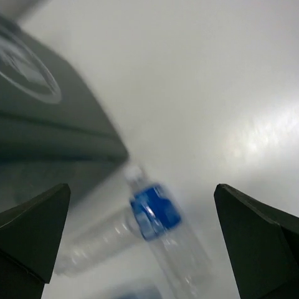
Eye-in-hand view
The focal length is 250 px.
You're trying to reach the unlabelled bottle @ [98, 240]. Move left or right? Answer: Left
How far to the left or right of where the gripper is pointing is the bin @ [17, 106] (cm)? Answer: Left 11.8 cm
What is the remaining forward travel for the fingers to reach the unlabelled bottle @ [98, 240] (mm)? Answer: 96 mm
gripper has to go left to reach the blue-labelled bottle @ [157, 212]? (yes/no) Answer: No
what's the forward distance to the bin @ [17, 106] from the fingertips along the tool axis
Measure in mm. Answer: 105 mm
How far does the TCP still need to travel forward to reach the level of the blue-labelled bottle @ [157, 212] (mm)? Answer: 89 mm
